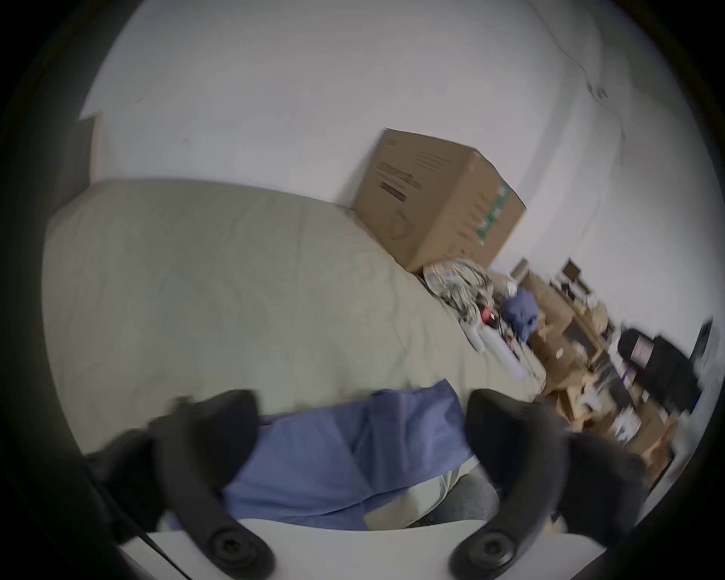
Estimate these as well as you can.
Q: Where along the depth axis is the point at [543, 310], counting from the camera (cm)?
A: 112.8 centimeters
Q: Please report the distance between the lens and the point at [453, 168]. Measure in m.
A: 0.597 meters
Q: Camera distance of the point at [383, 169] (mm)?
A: 929 millimeters
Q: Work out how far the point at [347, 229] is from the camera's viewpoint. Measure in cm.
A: 85.7 centimeters
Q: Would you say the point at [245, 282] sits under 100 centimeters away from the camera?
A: yes
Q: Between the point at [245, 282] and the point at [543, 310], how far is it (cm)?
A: 166.2 centimeters
